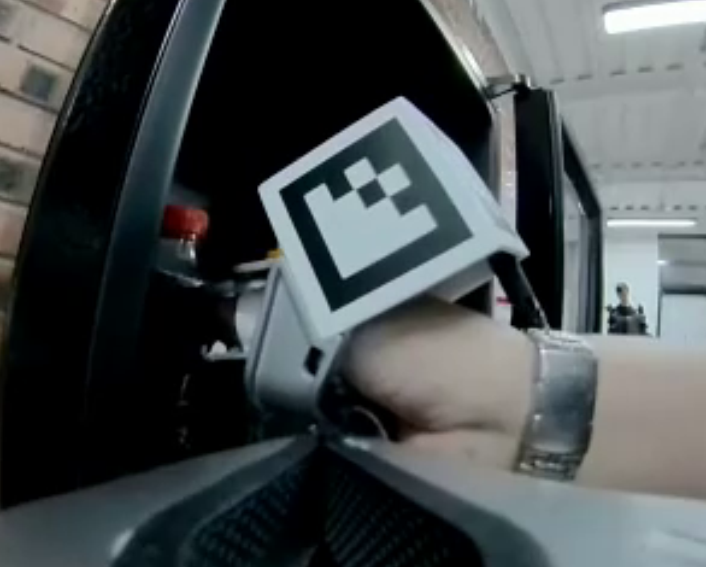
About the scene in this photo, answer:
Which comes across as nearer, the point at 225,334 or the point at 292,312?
the point at 292,312

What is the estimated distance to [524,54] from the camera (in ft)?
7.962

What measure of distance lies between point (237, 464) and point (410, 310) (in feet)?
0.245

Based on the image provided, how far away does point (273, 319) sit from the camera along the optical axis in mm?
126

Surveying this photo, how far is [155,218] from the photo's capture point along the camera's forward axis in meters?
0.090

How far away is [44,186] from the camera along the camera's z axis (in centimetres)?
6.7

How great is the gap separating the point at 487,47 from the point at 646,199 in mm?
3911

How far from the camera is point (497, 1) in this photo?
1.941 meters

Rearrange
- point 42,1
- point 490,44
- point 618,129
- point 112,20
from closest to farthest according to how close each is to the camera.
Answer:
1. point 112,20
2. point 42,1
3. point 490,44
4. point 618,129

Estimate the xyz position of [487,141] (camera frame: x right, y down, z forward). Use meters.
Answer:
(0.146, -0.149, 0.366)

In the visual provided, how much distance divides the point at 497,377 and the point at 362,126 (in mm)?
99

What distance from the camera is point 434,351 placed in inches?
4.83

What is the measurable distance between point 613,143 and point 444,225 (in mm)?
4409

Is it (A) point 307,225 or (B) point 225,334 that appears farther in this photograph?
(B) point 225,334

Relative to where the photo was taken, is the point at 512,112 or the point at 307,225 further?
the point at 512,112

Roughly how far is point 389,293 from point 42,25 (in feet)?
1.720

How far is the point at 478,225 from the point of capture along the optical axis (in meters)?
0.108

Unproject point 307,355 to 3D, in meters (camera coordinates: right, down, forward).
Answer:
(-0.015, 0.025, 0.121)

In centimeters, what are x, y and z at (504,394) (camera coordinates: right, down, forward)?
(5.2, 3.8, 12.0)

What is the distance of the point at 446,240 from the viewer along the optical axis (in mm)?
110

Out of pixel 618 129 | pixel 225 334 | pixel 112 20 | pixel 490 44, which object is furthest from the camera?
pixel 618 129

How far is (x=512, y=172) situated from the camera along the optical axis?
0.366 metres

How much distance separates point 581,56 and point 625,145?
1.483 metres
